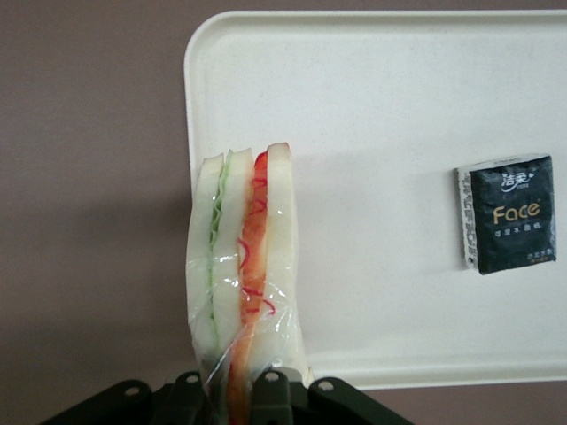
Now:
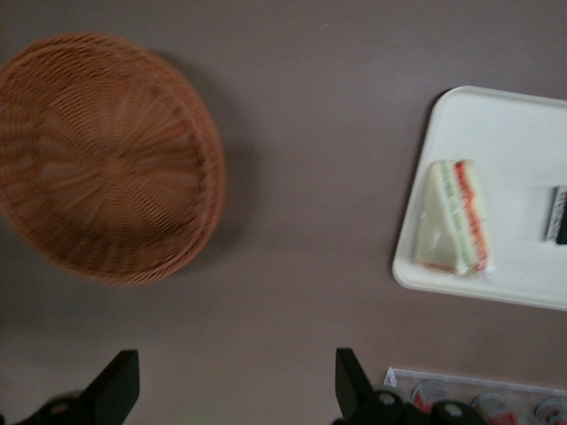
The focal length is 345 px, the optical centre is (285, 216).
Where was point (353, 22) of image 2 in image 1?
out of view
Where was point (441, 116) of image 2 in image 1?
[207, 73]
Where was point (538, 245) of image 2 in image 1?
[455, 278]
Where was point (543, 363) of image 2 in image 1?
out of view
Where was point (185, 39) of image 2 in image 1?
out of view
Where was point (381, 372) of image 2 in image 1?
out of view
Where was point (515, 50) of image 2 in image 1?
out of view
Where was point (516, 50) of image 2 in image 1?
out of view
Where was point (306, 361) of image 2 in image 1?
out of view
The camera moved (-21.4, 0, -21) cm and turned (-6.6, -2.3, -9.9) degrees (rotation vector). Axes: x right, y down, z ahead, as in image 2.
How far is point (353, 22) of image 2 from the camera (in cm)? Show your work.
Same point in image 1: out of view, so can't triangulate
Depth ≈ 39.7 cm
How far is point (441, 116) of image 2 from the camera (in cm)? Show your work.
Same point in image 1: (207, 73)
Lens distortion: small
Corrected for the turn = (207, 73) rotated by (6.6, 2.3, 9.9) degrees = (248, 14)
Shift in x = 248 - 441 = -193 px
Pixels from centre = 248 - 285 = -37 px
Depth = (focal length * move right - pixels from centre * move ahead) / shift = (345 * (-21.4) - (-37) * (-21)) / (-193) = (-7383 - 777) / (-193) = -8160 / (-193) = 42.3 cm
